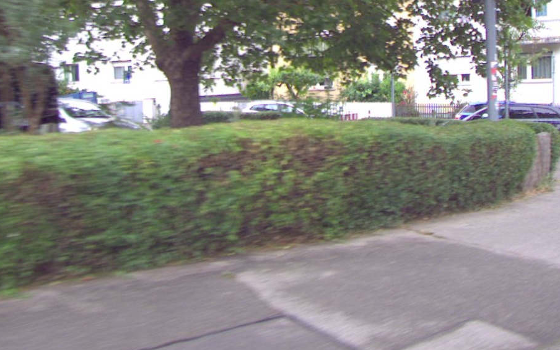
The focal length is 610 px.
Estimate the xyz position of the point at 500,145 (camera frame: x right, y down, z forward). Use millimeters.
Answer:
(2781, -369, 7857)

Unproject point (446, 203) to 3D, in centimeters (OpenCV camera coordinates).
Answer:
(198, 31, 748)

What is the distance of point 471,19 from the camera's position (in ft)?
40.8

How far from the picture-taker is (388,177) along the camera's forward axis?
6.46 meters

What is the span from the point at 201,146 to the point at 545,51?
27618 millimetres

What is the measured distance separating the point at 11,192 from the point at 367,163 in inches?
138

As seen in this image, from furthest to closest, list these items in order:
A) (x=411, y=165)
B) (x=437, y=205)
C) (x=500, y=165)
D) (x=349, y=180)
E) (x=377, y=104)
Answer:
(x=377, y=104) > (x=500, y=165) > (x=437, y=205) > (x=411, y=165) > (x=349, y=180)

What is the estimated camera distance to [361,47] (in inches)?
439

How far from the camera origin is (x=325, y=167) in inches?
231

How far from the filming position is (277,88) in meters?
35.3

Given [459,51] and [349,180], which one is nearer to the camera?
[349,180]

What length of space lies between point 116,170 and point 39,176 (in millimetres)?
543

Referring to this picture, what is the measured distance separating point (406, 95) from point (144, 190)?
93.6ft

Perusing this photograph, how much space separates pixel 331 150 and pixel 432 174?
5.34 feet

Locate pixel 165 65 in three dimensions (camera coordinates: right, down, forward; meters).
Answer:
(-2.23, -2.03, 11.68)

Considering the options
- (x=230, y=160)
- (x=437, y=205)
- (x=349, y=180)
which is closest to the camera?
(x=230, y=160)

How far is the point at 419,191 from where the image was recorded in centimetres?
721

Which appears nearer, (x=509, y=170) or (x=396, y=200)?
(x=396, y=200)

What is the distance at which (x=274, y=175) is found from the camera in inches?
214

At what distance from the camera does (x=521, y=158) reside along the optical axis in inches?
337

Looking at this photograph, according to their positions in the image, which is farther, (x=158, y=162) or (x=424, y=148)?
(x=424, y=148)

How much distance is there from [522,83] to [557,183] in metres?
20.5

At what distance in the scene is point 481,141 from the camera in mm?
7520
